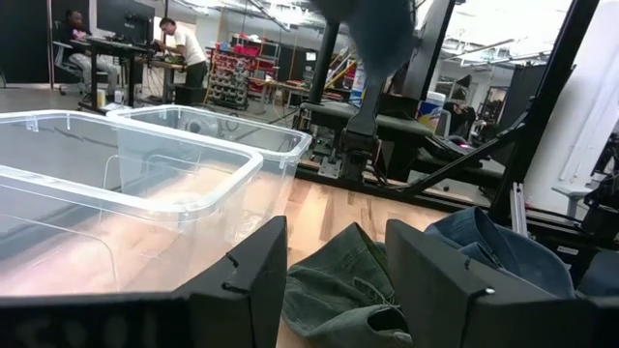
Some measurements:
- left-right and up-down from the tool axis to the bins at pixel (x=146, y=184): left 9.8 inches, down 4.2 inches
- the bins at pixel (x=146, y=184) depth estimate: 17.7 inches
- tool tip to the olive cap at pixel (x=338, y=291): 11.2 inches
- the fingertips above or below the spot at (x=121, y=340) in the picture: above
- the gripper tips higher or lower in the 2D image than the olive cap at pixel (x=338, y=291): higher
